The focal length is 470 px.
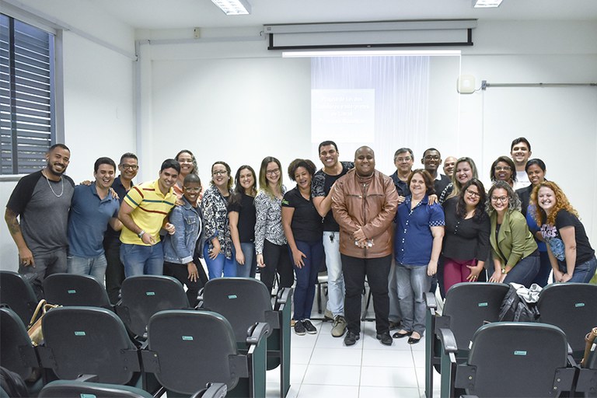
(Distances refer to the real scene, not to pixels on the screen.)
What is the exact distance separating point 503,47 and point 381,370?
16.8ft

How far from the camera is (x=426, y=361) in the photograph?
9.66 feet

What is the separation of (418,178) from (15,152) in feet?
12.7

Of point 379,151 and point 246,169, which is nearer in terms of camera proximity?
point 246,169

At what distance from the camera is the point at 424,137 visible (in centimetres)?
673

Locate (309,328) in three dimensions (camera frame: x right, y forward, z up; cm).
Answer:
(10, 414, -113)

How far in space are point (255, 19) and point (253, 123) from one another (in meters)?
1.47

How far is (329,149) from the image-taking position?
13.1 feet

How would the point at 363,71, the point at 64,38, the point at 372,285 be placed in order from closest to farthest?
the point at 372,285 < the point at 64,38 < the point at 363,71

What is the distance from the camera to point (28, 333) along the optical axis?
2283mm

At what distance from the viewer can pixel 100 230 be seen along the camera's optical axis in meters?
3.87

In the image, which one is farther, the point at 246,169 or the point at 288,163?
the point at 288,163

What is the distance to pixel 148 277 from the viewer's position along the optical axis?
2.82 metres

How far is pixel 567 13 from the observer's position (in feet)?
20.4

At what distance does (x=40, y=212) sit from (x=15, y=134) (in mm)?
1502

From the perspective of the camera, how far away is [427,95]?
673 centimetres

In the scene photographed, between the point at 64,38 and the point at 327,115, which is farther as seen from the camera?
the point at 327,115

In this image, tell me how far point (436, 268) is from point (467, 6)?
3.82m

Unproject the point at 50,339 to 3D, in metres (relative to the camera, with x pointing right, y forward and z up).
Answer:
(-1.16, 2.21, -0.65)

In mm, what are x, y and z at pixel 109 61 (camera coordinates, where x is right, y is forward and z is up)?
(-2557, 6414, 1871)

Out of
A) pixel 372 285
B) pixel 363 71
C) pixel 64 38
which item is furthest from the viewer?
pixel 363 71

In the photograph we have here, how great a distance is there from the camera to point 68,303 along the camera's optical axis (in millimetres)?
2928

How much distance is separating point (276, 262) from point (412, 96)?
3747mm
